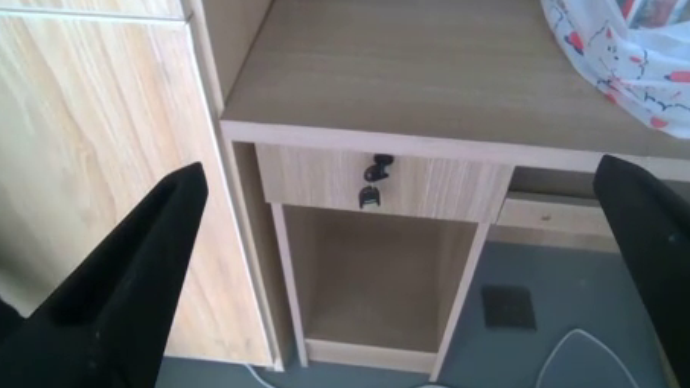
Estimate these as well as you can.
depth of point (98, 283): 9 cm
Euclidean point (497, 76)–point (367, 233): 55 cm
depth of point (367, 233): 106 cm
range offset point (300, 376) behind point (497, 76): 42 cm
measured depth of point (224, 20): 49 cm
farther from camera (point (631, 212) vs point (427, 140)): point (427, 140)
